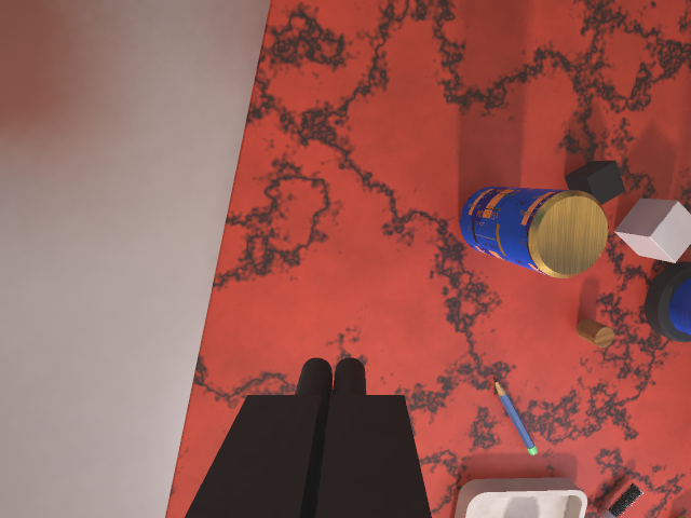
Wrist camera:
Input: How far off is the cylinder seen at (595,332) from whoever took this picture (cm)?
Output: 45.1
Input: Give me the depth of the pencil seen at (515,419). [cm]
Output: 47.4
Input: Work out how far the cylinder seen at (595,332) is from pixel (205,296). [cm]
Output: 84.0
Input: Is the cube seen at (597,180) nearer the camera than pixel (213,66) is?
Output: yes
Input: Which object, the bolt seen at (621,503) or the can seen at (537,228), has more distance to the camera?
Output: bolt
